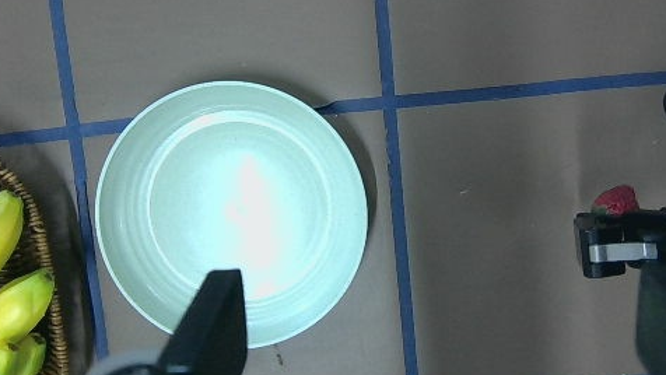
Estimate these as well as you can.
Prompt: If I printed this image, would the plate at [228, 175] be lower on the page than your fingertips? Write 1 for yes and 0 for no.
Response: 0

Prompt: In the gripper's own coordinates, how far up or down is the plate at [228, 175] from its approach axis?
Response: 0.068 m down

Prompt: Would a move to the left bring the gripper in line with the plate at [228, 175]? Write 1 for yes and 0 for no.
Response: 1

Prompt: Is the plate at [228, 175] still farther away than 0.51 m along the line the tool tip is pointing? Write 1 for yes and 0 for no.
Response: 0

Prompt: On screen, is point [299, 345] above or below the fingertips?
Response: below

